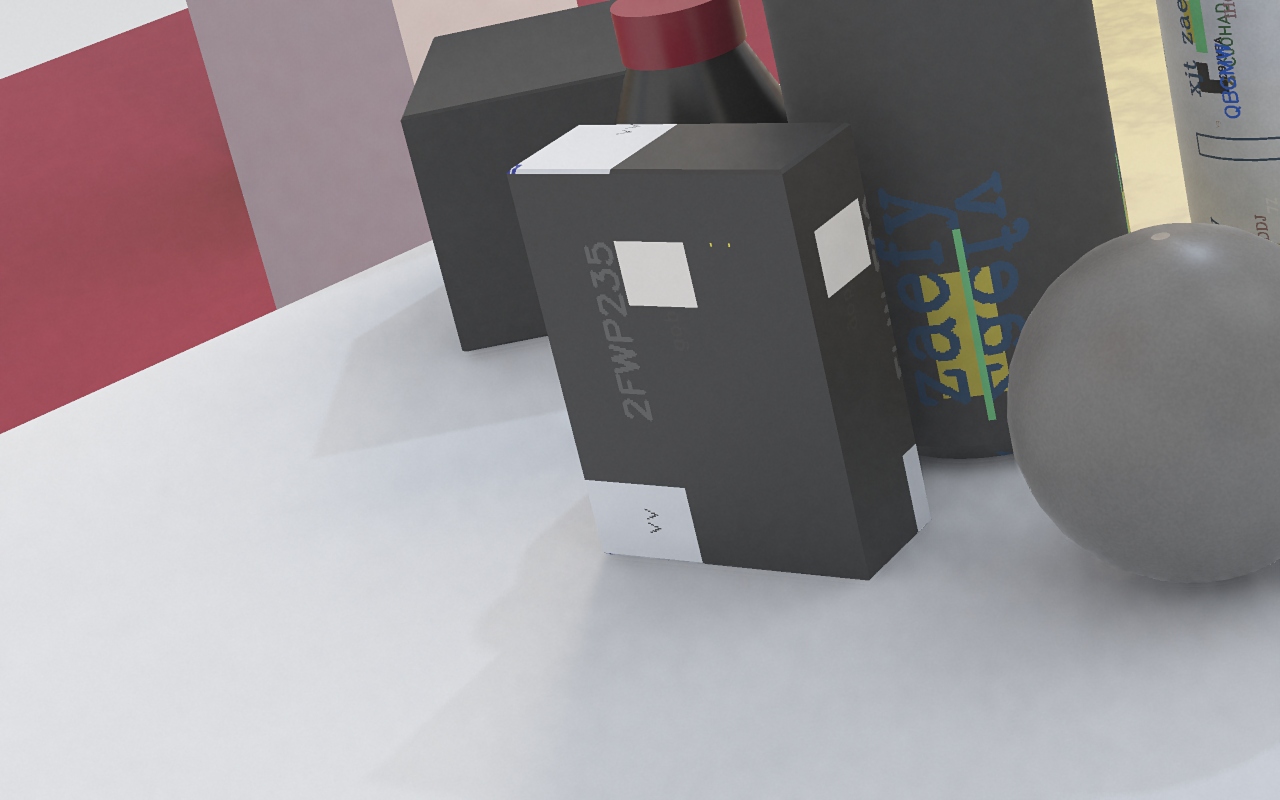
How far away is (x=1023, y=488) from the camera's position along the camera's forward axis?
2.046ft

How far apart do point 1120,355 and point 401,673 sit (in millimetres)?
176

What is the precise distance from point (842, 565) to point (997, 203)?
8.6 centimetres

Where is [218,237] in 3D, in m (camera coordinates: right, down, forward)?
(-0.613, -0.236, 4.087)

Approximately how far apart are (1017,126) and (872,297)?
0.167ft

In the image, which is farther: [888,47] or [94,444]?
[94,444]

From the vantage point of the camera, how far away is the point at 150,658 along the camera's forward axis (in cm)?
64.4

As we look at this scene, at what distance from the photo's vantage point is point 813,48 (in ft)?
1.998

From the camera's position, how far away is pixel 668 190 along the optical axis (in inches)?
22.90

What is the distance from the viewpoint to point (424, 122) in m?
0.752

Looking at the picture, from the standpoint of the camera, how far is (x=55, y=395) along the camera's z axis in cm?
361.7

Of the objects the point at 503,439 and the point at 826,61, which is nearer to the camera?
the point at 826,61

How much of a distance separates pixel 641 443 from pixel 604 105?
0.157 m

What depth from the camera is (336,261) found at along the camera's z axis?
6.934ft

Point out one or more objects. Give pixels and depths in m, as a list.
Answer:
- box (724, 344): 0.592 m

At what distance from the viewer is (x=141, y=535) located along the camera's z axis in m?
0.712

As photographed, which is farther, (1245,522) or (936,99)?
(936,99)

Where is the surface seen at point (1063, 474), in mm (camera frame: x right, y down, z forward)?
(82, 14, 542)
